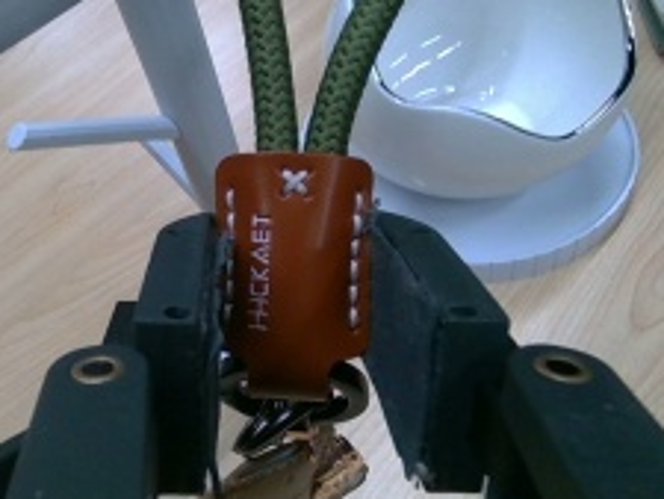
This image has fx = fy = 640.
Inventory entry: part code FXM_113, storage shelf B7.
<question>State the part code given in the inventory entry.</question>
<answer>FXM_113</answer>
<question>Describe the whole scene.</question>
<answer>A dark gripper holds a brown leather tag attached to a green braided cord, with metal rings hanging below it. Behind it, on a light wood-grain surface, are a glossy white bowl-like vessel with a dark rim, a round white base and a pale post with a peg.</answer>
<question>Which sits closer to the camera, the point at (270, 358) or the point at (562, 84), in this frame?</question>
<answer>the point at (270, 358)</answer>
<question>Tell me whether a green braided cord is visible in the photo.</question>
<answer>Yes, a green braided cord is visible.</answer>
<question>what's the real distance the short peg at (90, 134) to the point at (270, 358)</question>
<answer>about 99 mm</answer>
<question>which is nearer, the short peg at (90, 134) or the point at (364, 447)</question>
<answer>the short peg at (90, 134)</answer>
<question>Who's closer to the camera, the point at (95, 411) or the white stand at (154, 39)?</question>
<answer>the point at (95, 411)</answer>
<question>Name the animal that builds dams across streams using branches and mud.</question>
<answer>The beaver</answer>
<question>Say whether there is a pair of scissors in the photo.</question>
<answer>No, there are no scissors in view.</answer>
